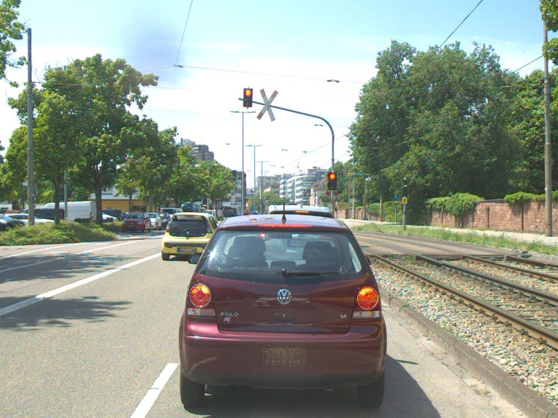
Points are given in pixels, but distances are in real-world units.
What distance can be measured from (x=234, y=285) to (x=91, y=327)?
4.65 m

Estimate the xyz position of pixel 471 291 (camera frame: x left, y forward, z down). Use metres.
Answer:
(-3.86, 14.20, 1.58)

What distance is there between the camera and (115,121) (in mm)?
49849

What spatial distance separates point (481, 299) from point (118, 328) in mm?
6947

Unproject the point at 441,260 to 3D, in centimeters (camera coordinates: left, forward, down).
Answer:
(-537, 2351, 163)

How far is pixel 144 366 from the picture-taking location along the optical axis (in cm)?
704

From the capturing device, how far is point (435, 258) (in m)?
24.3

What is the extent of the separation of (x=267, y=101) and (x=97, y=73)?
23193 millimetres

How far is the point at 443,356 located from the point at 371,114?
64.7 metres

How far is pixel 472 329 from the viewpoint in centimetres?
943

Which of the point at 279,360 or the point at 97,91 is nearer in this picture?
the point at 279,360

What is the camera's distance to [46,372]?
6.70m

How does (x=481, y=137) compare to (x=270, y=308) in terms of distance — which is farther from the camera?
(x=481, y=137)

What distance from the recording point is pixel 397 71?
7496 centimetres

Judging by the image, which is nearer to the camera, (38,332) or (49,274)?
(38,332)

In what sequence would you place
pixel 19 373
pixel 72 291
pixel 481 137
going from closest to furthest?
pixel 19 373 → pixel 72 291 → pixel 481 137

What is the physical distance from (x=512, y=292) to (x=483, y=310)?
3473 millimetres

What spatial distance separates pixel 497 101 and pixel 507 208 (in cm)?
2706

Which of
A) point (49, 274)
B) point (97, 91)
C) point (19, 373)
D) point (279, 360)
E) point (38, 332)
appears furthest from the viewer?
point (97, 91)

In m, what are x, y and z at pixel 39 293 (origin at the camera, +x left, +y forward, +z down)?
(4.33, 12.92, 1.46)

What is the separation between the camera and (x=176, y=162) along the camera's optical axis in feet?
245

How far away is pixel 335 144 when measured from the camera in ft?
99.1

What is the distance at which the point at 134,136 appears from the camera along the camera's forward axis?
1899 inches
